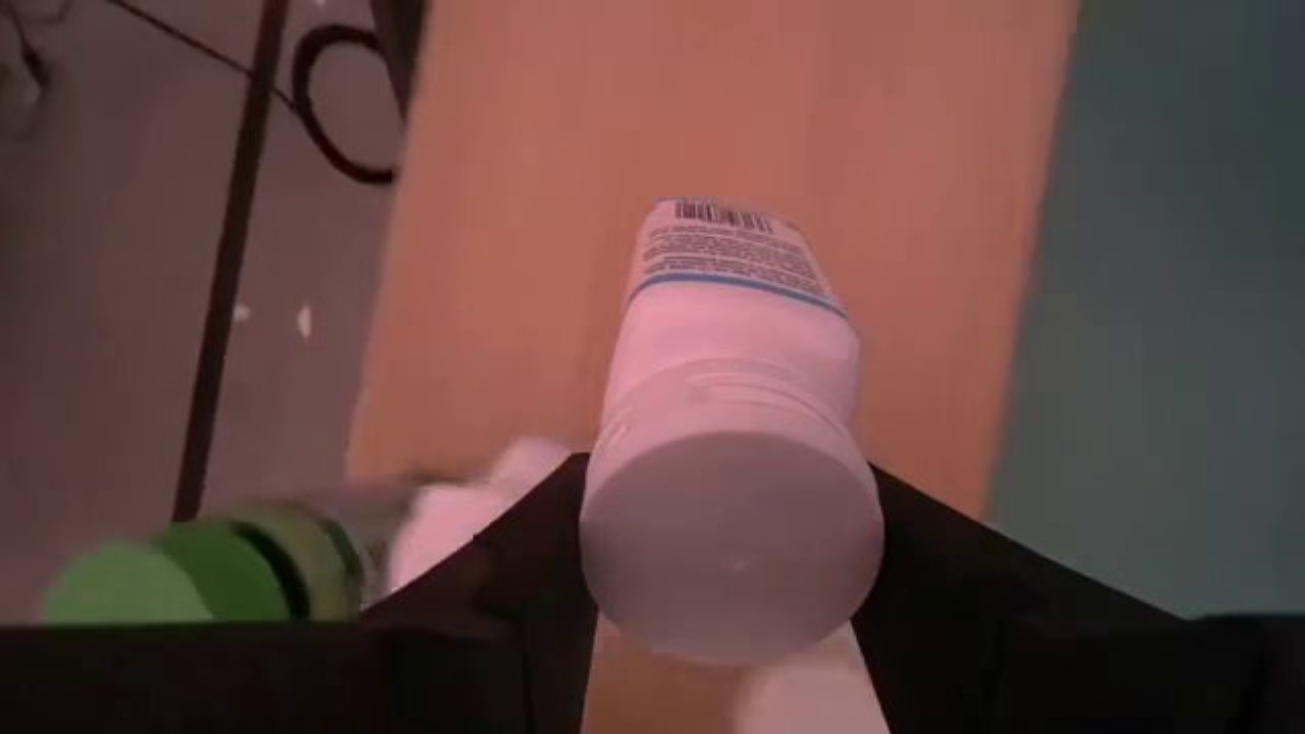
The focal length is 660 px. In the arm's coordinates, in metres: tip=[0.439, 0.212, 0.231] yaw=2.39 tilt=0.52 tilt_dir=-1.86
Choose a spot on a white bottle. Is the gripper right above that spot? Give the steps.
White bottle: at (731, 463)
Going straight down, the gripper lands at: (719, 487)
Gap right in the picture ~ 0.007 m
Gap up in the picture ~ 0.005 m
Picture right, in the arm's axes = (cos(yaw), sin(yaw)) = (cos(2.39), sin(2.39)) = (-0.731, 0.683)
Picture up, in the arm's axes = (-sin(yaw), cos(yaw)) = (-0.683, -0.731)
Move = gap right * picture right + gap up * picture up = 0.007 * (-0.731, 0.683) + 0.005 * (-0.683, -0.731) = (-0.009, 0.001) m
New position = tip + move = (0.439, 0.212) + (-0.009, 0.001) = (0.430, 0.213) m
Length of the move = sqrt((-0.009)**2 + 0.001**2) = 0.009 m
Lined up (within 0.02 m)? 0.009 < 0.02, so yes
